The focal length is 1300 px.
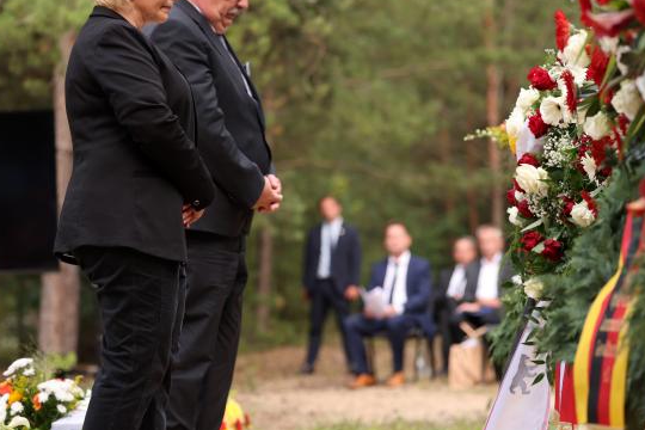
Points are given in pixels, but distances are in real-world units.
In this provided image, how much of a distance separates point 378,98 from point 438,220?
6.58 meters

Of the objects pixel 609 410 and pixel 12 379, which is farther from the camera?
pixel 12 379

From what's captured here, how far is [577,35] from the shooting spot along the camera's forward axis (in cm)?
463

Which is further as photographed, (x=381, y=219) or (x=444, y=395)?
(x=381, y=219)

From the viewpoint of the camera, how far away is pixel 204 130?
5.06 metres

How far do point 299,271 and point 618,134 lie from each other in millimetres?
22375

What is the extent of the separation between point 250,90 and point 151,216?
140 cm

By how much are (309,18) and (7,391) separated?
34.2ft

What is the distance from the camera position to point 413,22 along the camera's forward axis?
23.1m

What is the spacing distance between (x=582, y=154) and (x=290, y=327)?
1967cm

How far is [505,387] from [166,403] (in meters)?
1.29

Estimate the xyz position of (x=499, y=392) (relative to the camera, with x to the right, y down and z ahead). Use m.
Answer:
(0.67, 0.67, 4.93)

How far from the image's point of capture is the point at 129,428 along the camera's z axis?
430 centimetres

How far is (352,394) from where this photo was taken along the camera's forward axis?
45.0 feet

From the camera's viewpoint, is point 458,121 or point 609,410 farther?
point 458,121

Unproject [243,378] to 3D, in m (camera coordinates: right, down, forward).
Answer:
(-1.03, 2.12, 17.05)

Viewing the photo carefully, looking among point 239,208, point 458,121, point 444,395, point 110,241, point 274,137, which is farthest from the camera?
point 458,121

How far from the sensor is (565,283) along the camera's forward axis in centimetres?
373

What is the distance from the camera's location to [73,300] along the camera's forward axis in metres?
15.2

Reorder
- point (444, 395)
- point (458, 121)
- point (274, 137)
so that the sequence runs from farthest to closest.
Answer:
point (458, 121) > point (274, 137) > point (444, 395)

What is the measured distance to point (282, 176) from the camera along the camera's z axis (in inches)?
770

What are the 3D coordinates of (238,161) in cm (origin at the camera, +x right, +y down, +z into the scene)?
(-33, -21, 509)

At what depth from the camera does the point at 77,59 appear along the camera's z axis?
4.30 m
